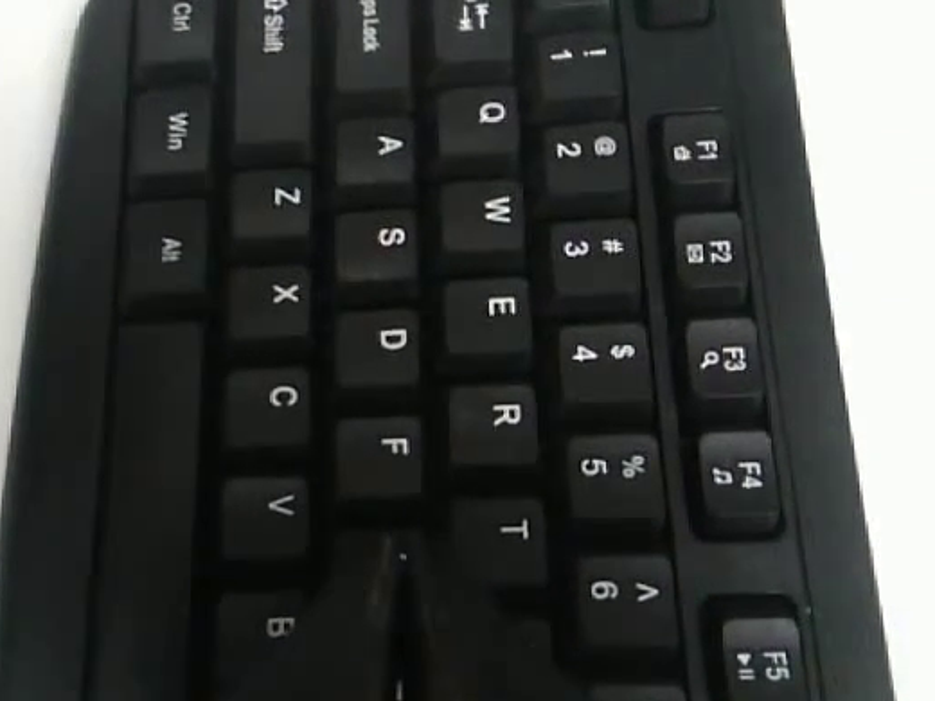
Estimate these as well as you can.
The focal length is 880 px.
what move, relative to the hand itself, reaches the keyboard at x=457, y=270
I need it in centimeters. No need to be exact. Format: JSON Count right and up and forward as positive.
Answer:
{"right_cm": 1, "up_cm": 4, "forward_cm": 5}
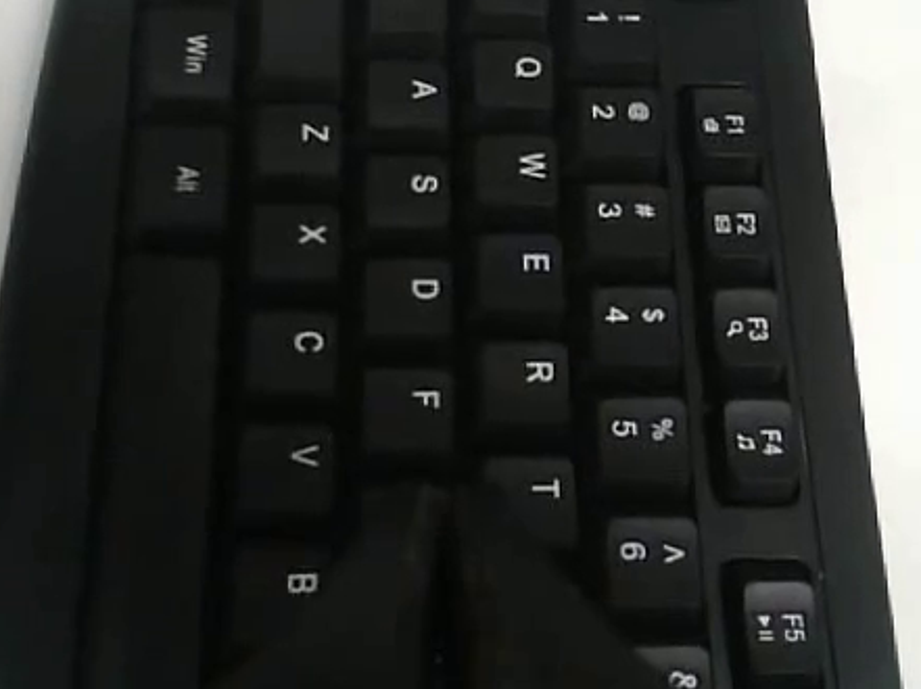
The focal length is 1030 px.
what move, relative to the hand itself, reaches the keyboard at x=418, y=184
I need it in centimeters. No need to be exact. Format: JSON Positive means right and up and forward.
Answer:
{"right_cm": 0, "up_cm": 3, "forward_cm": 7}
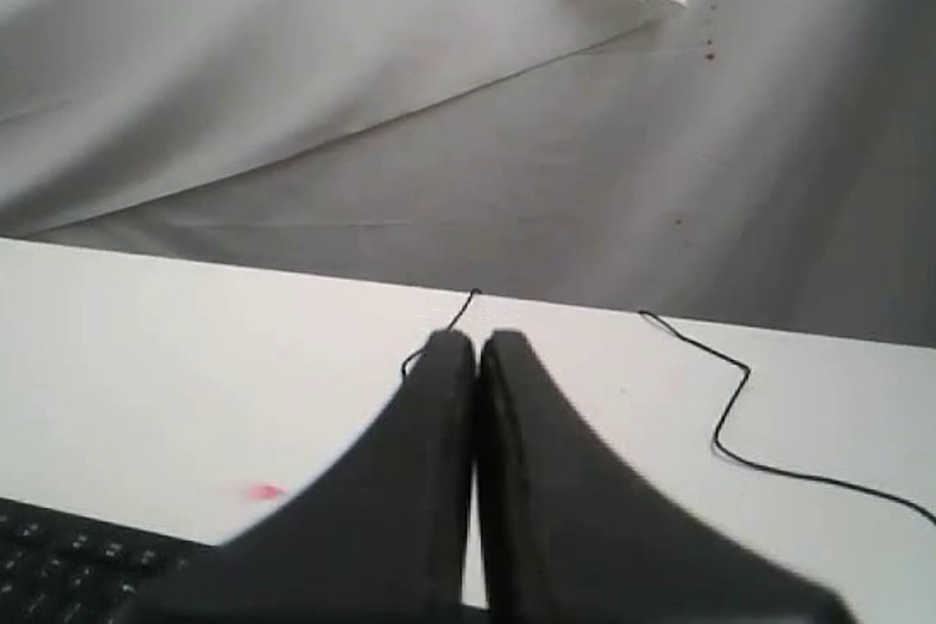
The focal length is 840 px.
what move, relative to the hand itself, reaches the keyboard at x=14, y=570
I need it in centimeters. No need to be exact. Format: JSON Positive means right and up and forward.
Answer:
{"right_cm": -21, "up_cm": -23, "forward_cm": 22}
